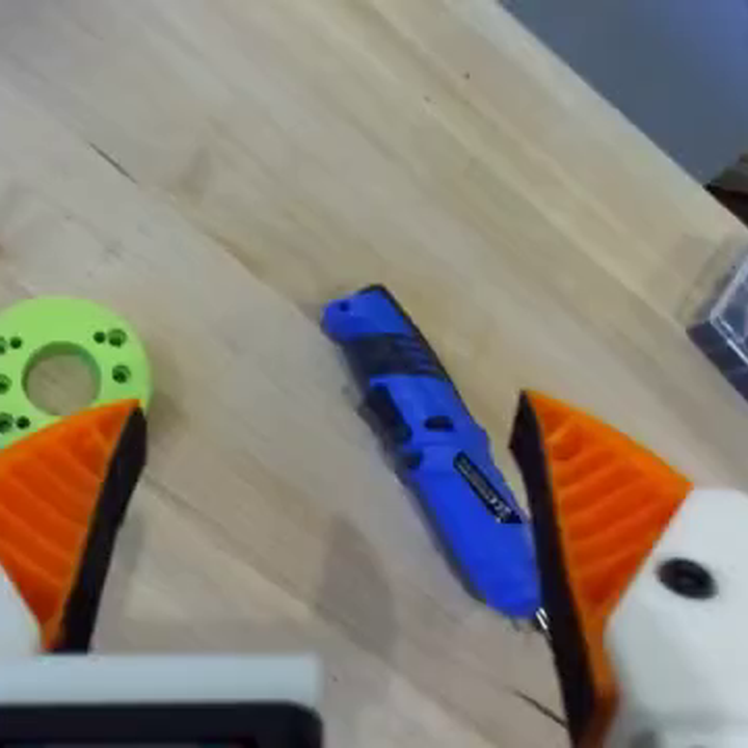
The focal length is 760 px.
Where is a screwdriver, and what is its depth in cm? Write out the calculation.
Location: (439, 451)
Edge pixels: (350, 295), (533, 614)
Size in pixels = √((533 - 350)² + (614 - 295)²) = 368 px
Physical size ≈ 20.3 cm
Depth = focal length · physical size / size in pixels = 760 · 20.3 / 368 = 41.9 cm
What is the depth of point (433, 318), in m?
0.486
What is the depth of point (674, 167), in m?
0.602
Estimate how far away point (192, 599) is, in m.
0.390
